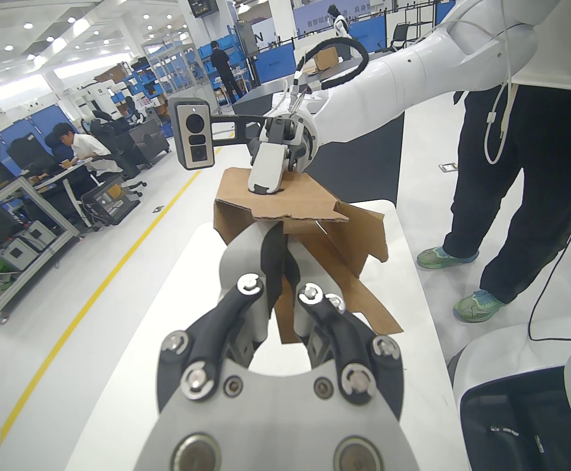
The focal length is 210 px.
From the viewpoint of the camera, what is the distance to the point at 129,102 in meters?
3.675

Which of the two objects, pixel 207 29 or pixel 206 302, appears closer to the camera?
pixel 206 302

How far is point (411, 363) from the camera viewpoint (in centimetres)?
29.3

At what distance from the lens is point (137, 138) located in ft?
11.698

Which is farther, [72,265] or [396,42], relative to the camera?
[396,42]

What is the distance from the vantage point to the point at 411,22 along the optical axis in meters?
3.717

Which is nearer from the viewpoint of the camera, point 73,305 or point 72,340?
point 72,340

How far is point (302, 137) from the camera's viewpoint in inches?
7.99

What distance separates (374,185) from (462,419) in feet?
3.214

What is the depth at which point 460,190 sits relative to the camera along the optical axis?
30.44 inches

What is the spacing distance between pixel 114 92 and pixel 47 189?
2.374 metres

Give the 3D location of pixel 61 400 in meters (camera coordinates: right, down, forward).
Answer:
(-1.267, 0.946, 1.097)

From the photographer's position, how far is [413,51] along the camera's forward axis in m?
0.270

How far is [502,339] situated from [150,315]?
950 mm

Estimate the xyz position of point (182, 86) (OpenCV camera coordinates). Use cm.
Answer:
(-227.4, -359.5, 487.2)

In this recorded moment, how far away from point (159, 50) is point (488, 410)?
6932mm

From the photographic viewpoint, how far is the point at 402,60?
0.270 metres

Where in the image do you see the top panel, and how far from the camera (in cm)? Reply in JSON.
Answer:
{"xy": [290, 200], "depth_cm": 13.7}
